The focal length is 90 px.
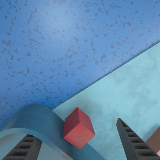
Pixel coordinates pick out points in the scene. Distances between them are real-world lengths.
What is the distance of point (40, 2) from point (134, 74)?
164 millimetres

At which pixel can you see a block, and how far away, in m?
[78, 128], 0.115 m

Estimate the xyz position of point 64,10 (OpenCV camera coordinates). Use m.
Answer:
(-0.020, -0.089, 0.116)

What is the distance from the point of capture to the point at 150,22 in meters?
0.130

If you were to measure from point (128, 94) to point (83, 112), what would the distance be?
81 mm

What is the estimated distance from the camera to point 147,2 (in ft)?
0.406

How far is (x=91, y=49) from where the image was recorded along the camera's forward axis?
0.131 meters

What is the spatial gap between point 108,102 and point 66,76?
0.271ft

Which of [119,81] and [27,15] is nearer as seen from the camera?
[27,15]

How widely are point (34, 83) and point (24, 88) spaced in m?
0.018

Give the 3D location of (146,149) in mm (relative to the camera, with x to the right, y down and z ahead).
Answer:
(71, 74, 96)

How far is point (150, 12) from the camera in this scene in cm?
12.7

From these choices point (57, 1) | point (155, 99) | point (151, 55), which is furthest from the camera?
point (155, 99)

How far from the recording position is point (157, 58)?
14.2cm

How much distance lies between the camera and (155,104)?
163mm

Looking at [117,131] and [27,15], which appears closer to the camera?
[27,15]

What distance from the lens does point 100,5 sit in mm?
119

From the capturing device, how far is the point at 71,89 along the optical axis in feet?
0.470
